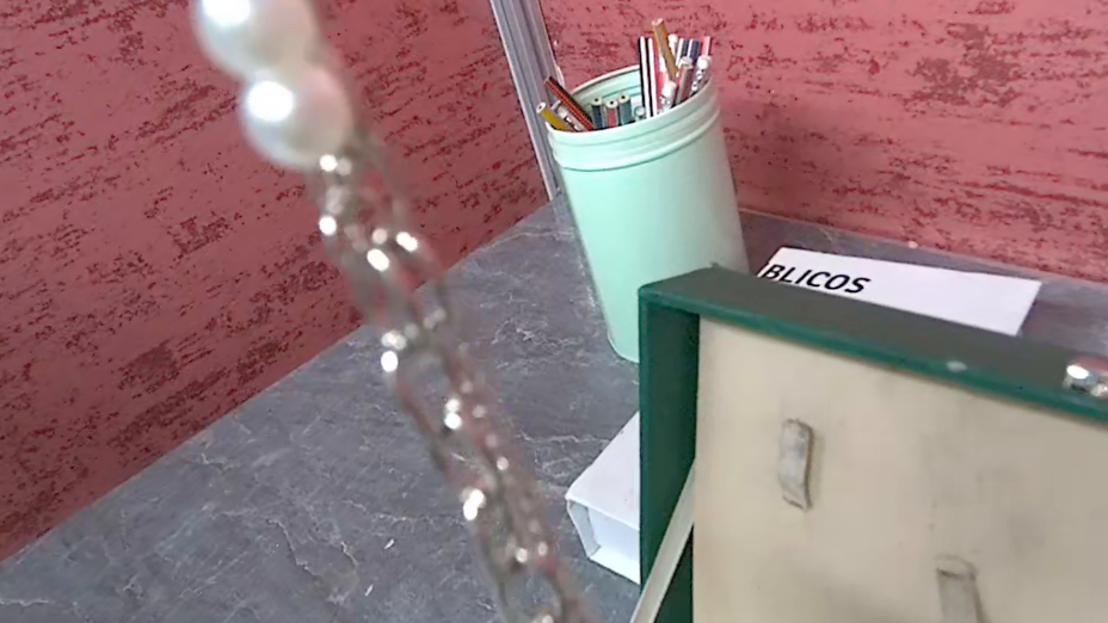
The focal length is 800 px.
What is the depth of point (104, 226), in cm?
59.0
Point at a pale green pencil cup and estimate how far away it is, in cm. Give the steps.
Position in the image: (650, 183)
Opposite edges: (583, 246), (735, 206)
Span in pixels = √((735 − 583)² + (246 − 206)²) = 157 px
Physical span ≈ 9.6 cm
Distance = focal length × physical span / span in pixels = 800 × 9.6 / 157 = 48.9 cm
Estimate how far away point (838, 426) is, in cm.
18.1
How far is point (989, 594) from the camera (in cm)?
16.3
